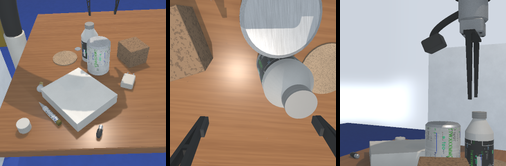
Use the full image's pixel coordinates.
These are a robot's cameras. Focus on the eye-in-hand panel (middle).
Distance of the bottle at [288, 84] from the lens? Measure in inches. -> 6.2 in
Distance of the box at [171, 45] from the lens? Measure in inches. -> 7.3 in
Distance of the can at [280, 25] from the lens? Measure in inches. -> 5.6 in
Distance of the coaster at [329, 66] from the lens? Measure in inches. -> 10.9 in
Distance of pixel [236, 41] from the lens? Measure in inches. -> 9.9 in
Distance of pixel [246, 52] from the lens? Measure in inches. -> 10.2 in
